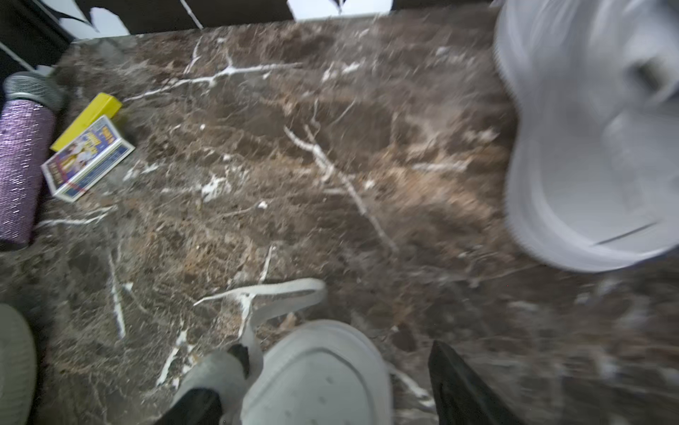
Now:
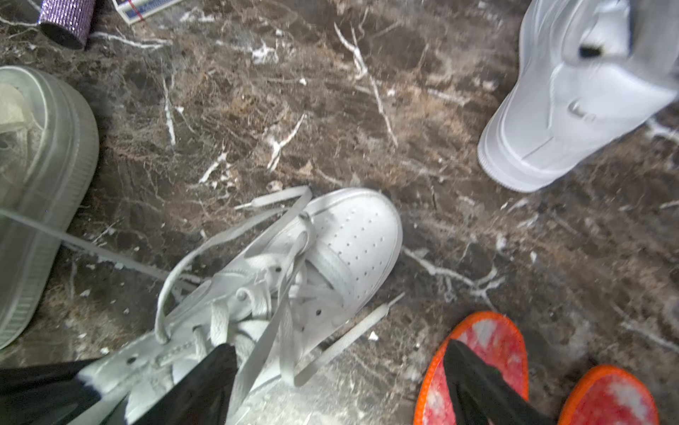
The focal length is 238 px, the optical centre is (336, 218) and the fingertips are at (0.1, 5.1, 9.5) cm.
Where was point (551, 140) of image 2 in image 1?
[649, 226]
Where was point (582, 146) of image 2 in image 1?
out of view
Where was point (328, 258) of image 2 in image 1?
out of view
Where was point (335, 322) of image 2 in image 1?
out of view
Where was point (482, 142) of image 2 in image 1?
[514, 216]
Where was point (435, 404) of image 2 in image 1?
out of view
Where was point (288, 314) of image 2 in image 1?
out of view
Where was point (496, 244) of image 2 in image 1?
[602, 370]
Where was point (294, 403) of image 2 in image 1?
out of view
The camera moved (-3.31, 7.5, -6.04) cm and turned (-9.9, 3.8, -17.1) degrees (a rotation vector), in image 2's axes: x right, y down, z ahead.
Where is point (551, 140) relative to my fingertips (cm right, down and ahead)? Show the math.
Same point in image 1: (649, 226)
Lens distortion: small
With the camera's turn undone = (649, 226) rotated by (9.9, -3.8, 17.1) degrees = (595, 267)
Parallax in y = 267 − 140 = 127 px
Pixels from centre = 267 − 218 = 49 px
Depth = (focal length × move down − pixels from centre × move ahead) ÷ parallax = (238 × 7.5 − 49 × (-6.04)) ÷ 127 = (1785 − (-295.96)) ÷ 127 = 2080.96 ÷ 127 = 16.4 cm
Right of the camera ≈ 14.8 cm
Down from the camera ≈ -5.0 cm
Offset = (right, down, depth) − fingertips = (14.8, -5.0, 16.4) − (0.1, 5.1, 9.5) = (14.7, -10.1, 6.9) cm
Between the fingers? no
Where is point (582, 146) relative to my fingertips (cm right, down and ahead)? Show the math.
Same point in image 1: out of view, so can't triangulate
Depth ≈ 16.3 cm
Right of the camera ≈ 16.9 cm
Down from the camera ≈ -4.6 cm
Offset = (right, down, depth) − fingertips = (16.9, -4.6, 16.3) − (0.1, 5.1, 9.5) = (16.8, -9.7, 6.8) cm
Between the fingers? no
